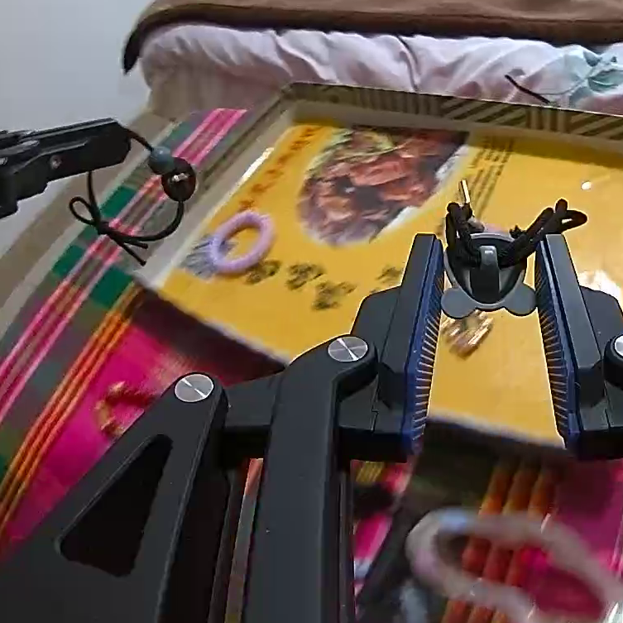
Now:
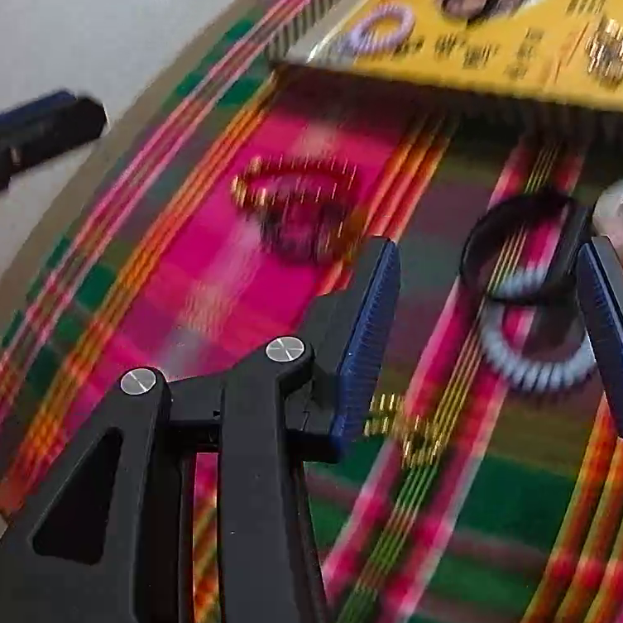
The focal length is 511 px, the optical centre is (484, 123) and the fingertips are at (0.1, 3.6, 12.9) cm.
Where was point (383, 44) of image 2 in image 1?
[239, 263]
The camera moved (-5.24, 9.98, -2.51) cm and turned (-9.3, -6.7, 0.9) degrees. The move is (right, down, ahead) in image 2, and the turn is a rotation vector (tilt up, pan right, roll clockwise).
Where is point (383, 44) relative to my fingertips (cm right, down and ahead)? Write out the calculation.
In image 1: (239, 263)
Lens distortion: too large to triangulate
Depth by eye ≈ 35.2 cm
Right of the camera ≈ -7.1 cm
Down from the camera ≈ -5.6 cm
Offset = (right, down, depth) − fingertips = (-7.1, -5.6, 35.2) − (0.1, 3.6, 12.9) = (-7.2, -9.2, 22.3) cm
Would closing now pinch that exact spot? no
